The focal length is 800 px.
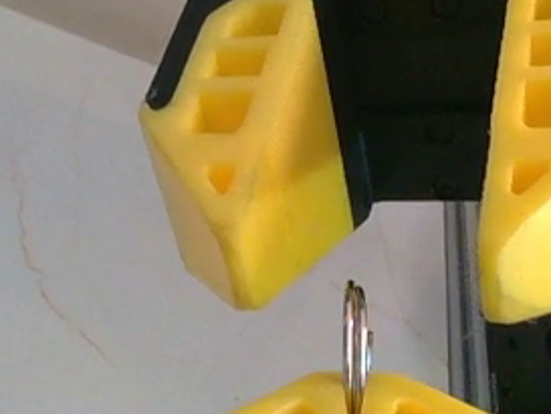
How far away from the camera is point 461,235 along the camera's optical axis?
68.3cm

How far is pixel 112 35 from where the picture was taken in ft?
2.57

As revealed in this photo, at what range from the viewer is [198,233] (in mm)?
127

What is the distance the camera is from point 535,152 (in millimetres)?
107

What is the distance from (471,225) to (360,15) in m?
0.55

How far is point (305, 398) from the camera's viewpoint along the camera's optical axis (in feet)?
0.28

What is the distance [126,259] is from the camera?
0.54 metres

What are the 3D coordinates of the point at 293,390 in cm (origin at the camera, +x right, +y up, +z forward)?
(0.2, -2.0, 8.8)

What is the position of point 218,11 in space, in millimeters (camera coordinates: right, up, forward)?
(-11, 39, 155)

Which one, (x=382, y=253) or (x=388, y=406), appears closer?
(x=388, y=406)

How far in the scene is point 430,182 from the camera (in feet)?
0.62

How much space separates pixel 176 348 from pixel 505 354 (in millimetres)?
221

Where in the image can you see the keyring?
(356, 346)

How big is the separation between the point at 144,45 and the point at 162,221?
0.891 feet

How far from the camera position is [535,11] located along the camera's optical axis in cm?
13.0

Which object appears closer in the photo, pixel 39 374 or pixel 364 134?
pixel 364 134

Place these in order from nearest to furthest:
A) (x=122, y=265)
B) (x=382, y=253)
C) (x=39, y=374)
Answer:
(x=39, y=374), (x=122, y=265), (x=382, y=253)

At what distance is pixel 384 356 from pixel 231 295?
1.458ft
